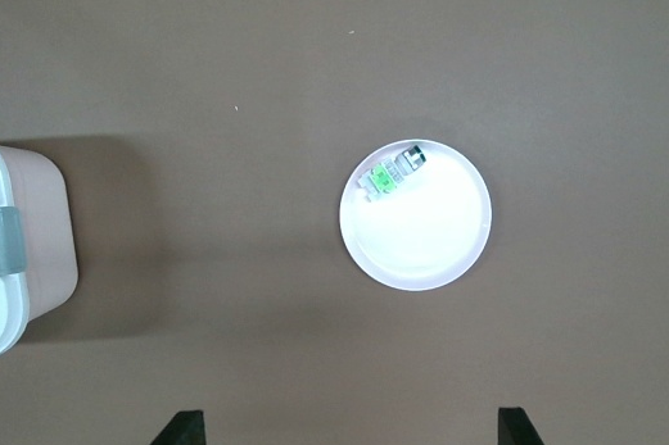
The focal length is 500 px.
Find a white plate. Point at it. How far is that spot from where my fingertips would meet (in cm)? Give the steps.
Where the fingertips would meet: pixel (351, 418), depth ≈ 16.4 cm
White plate: pixel (420, 236), depth ≈ 62.4 cm
Ahead = object depth - fingertip depth = 62.4 - 16.4 = 46.0 cm
Right of the fingertips ≈ 5.6 cm
Down from the fingertips ≈ -6.1 cm
Distance = √(ahead² + right² + down²) = √(46.0² + 5.6² + (-6.1)²) = 46.7 cm
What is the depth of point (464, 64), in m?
0.601
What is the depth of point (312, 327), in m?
0.641
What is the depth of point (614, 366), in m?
0.646
